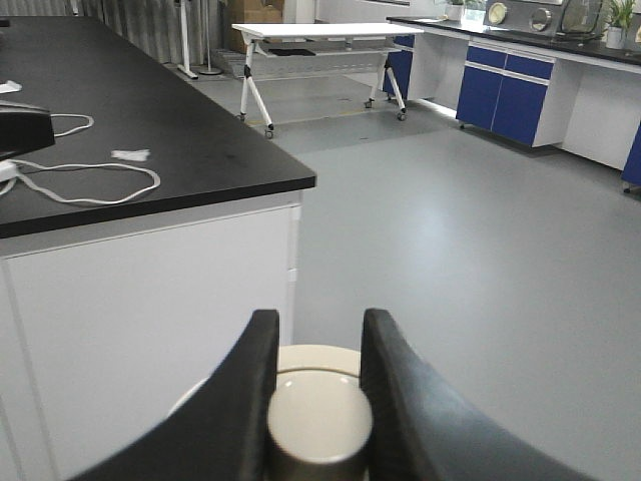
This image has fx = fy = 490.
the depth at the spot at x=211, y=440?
7 cm
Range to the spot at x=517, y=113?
370 cm
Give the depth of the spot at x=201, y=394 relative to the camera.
8 cm
